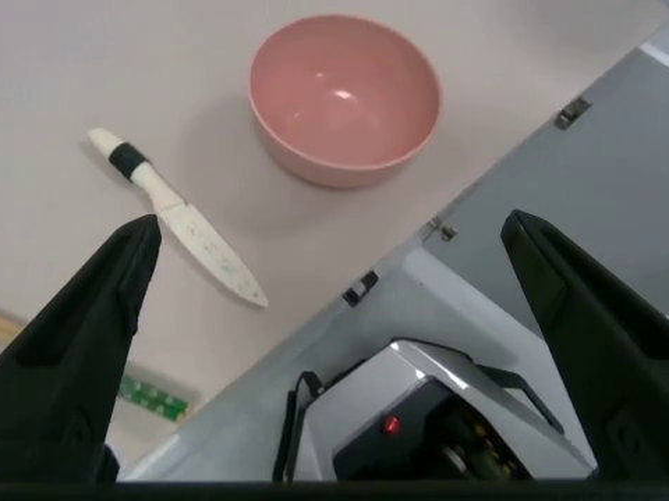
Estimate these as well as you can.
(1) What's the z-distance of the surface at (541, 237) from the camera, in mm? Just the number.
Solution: 118
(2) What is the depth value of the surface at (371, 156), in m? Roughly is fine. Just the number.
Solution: 0.41
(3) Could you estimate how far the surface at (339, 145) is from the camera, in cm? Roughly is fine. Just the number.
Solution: 41
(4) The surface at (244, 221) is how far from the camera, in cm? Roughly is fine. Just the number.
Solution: 37
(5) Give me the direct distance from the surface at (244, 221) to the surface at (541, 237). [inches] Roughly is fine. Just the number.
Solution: 11
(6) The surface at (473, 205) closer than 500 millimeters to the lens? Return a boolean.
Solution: False
